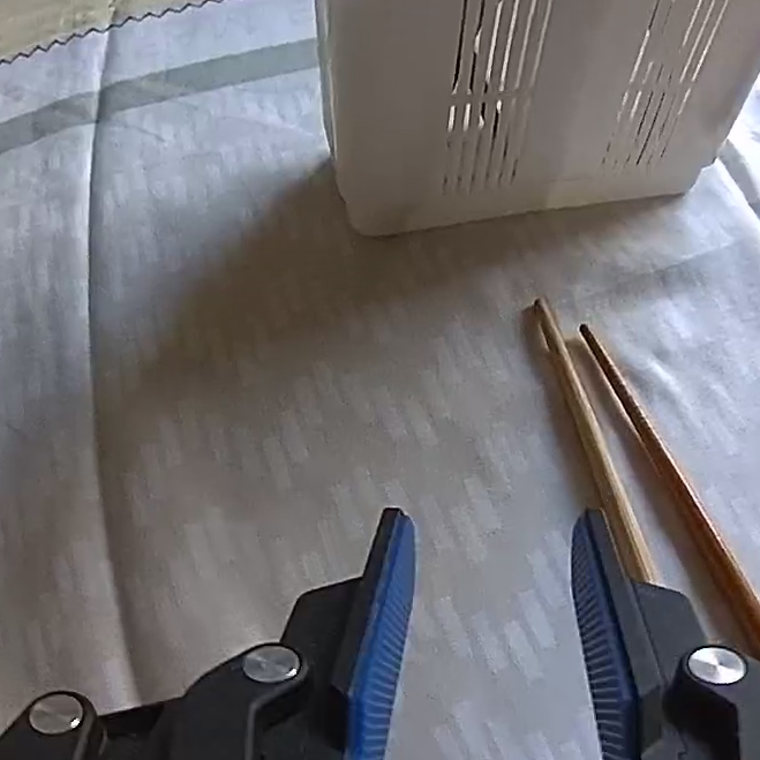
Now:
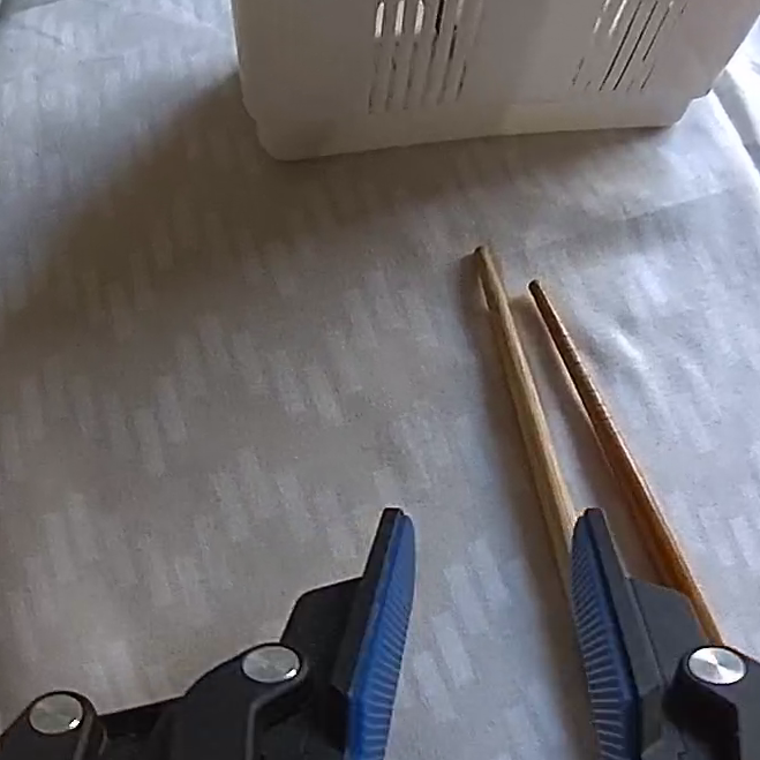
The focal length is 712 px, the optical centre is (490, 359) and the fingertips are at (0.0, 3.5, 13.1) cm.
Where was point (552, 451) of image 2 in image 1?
[608, 456]
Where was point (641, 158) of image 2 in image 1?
[663, 221]
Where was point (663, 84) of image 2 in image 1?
[677, 158]
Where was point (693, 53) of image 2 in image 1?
[700, 129]
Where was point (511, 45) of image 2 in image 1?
[552, 135]
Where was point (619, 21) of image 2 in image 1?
[637, 109]
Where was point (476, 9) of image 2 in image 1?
[525, 108]
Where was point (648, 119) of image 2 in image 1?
[666, 188]
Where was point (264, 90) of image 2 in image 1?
[355, 180]
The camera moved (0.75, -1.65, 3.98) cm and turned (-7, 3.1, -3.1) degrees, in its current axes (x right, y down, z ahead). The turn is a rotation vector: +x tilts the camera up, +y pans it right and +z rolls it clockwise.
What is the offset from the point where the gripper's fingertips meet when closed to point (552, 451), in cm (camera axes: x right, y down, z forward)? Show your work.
In image 1: (608, 456)
Lens distortion: small
With the camera's turn undone = (608, 456) rotated by (7, -3.1, 3.1) degrees = (565, 373)
Parallax in y = 373 − 451 = -78 px
Pixels from centre = 373 − 359 = 14 px
Depth = (focal length × move down − pixels from centre × move ahead) / parallax = (712 × (-1.65) − 14 × 3.98) / (-78) = (-1174.8 − 55.72) / (-78) = -1230.52 / (-78) = 15.8 cm
Right of the camera = (x − centre x) × depth / focal length = (552 − 490) × 15.8 / 712 = 1.4 cm
Down from the camera = (y − centre y) × depth / focal length = (451 − 359) × 15.8 / 712 = 2.0 cm
From the fingertips = (right, down, depth) − fingertips = (1.4, 2.0, 15.8) − (0.0, 3.5, 13.1) = (1.4, -1.5, 2.7) cm
Between the fingers? no
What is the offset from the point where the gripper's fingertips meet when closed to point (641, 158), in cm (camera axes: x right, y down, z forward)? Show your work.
In image 1: (663, 221)
Lens distortion: too large to triangulate
Depth by eye ≈ 20.5 cm
Right of the camera ≈ 4.6 cm
Down from the camera ≈ -6.0 cm
From the fingertips = (right, down, depth) − fingertips = (4.6, -6.0, 20.5) − (0.0, 3.5, 13.1) = (4.6, -9.5, 7.4) cm
Between the fingers? no
